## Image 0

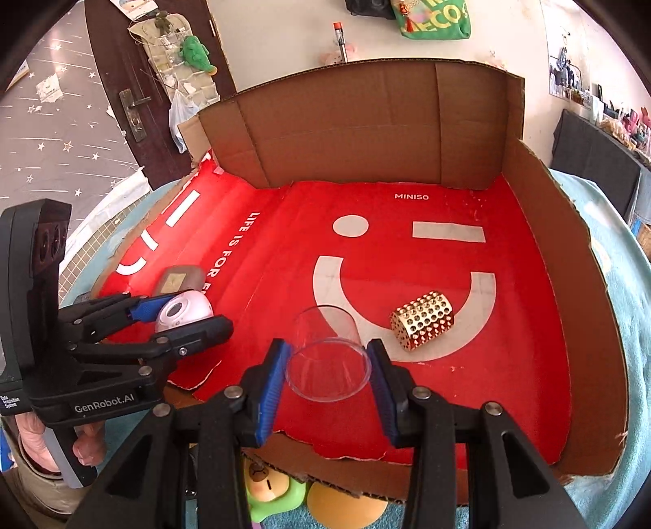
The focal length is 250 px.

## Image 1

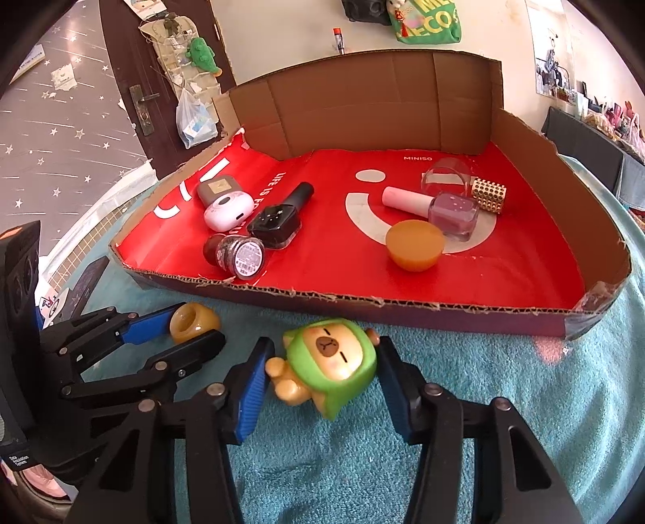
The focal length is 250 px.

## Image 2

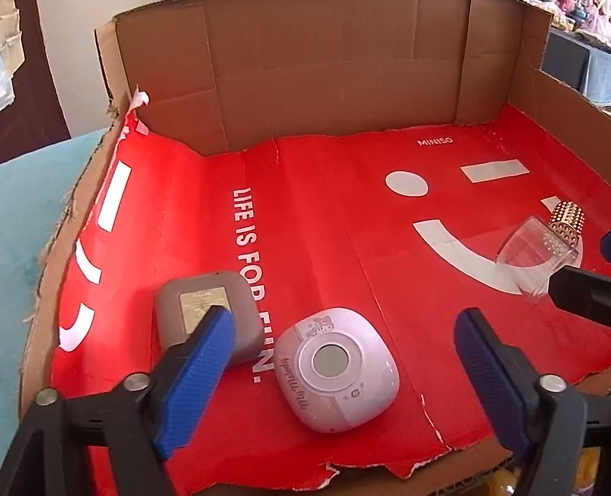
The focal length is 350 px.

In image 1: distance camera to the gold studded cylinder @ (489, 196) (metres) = 0.159
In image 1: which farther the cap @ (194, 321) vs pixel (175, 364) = cap @ (194, 321)
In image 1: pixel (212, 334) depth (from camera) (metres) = 0.137
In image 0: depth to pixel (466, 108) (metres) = 0.159
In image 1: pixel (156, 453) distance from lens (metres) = 0.045
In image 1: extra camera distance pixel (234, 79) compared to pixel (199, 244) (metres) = 0.864
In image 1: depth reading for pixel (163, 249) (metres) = 0.214
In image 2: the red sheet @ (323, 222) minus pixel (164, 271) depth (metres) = 0.033
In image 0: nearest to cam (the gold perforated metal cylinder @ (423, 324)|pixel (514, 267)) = gold perforated metal cylinder @ (423, 324)
